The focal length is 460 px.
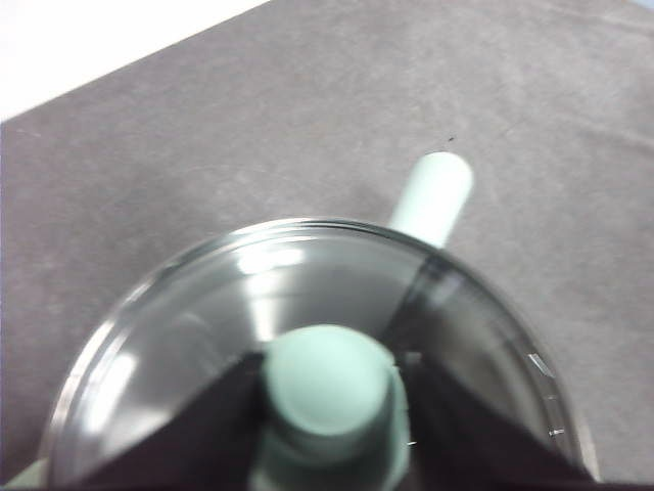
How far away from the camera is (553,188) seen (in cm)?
39.7

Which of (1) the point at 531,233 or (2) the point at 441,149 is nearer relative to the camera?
(1) the point at 531,233

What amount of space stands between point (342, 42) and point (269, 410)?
0.482 meters

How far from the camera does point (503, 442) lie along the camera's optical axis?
75 mm

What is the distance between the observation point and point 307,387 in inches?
4.03

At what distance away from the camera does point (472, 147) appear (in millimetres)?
423

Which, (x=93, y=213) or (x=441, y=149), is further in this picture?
(x=441, y=149)

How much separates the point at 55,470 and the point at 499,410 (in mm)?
138

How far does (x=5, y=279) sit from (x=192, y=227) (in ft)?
0.431

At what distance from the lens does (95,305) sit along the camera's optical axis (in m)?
0.319

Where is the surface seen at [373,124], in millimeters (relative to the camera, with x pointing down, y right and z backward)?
(-114, 37, -436)

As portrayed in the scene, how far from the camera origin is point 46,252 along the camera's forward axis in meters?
0.341

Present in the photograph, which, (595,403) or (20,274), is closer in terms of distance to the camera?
(595,403)

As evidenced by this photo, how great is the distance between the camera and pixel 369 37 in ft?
1.696

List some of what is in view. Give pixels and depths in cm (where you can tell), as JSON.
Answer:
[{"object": "glass lid", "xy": [204, 338]}, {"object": "mint-green knob", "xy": [329, 383], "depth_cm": 10.3}]

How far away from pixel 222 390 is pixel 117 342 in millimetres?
77

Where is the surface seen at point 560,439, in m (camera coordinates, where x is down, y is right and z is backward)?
(0.060, 0.070, -0.144)

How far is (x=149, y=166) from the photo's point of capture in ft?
1.288
